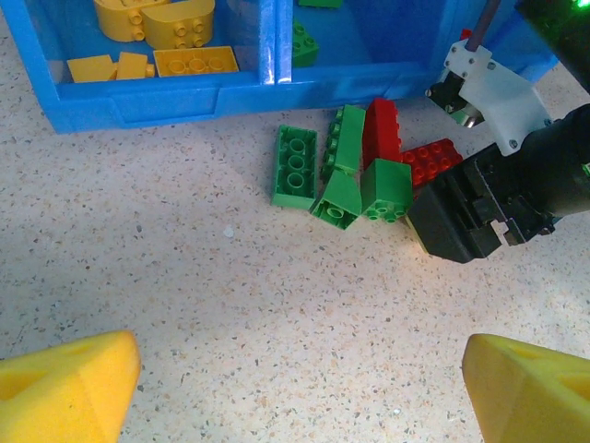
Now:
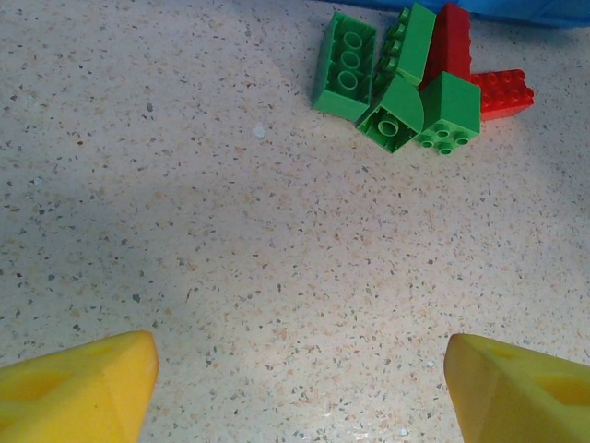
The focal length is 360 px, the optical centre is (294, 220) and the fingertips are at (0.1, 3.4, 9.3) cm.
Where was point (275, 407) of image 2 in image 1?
out of view
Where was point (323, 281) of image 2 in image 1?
[293, 351]
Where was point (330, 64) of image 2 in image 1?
[279, 170]
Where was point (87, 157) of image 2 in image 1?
[93, 278]
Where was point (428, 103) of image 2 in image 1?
[364, 189]
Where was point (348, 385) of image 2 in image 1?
[323, 440]
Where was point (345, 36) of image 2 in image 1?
[290, 143]
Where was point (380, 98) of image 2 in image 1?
[323, 191]
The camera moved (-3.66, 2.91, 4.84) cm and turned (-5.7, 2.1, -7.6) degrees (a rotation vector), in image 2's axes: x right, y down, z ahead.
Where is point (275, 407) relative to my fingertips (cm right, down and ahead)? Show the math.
Match in image 1: out of view, so can't triangulate
Depth ≈ 18.2 cm
Right of the camera = (x - centre x) * depth / focal length = (275 - 294) * 18.2 / 360 = -1.0 cm
Down from the camera = (y - centre y) * depth / focal length = (407 - 220) * 18.2 / 360 = 9.5 cm
Offset = (right, down, depth) - fingertips = (-1.0, 9.5, 18.2) - (0.1, 3.4, 9.3) = (-1.1, 6.1, 8.9) cm
Is that point where the fingertips would close? no
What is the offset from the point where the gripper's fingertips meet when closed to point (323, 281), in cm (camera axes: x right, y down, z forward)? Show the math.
Match in image 1: (293, 351)
Lens distortion: small
With the camera's turn undone = (293, 351) rotated by (5.7, -2.1, 7.6) degrees = (266, 310)
Parallax in x = 266 - 323 = -57 px
Pixels from centre = 266 - 294 = -28 px
Depth = (focal length * move right - pixels from centre * move ahead) / parallax = (360 * (-3.66) - (-28) * 4.84) / (-57) = (-1317.6 - (-135.52)) / (-57) = -1182.08 / (-57) = 20.7 cm
Right of the camera = (x - centre x) * depth / focal length = (323 - 294) * 20.7 / 360 = 1.7 cm
Down from the camera = (y - centre y) * depth / focal length = (281 - 220) * 20.7 / 360 = 3.5 cm
Offset = (right, down, depth) - fingertips = (1.7, 3.5, 20.7) - (0.1, 3.4, 9.3) = (1.6, 0.1, 11.4) cm
Is that point where the fingertips would close? no
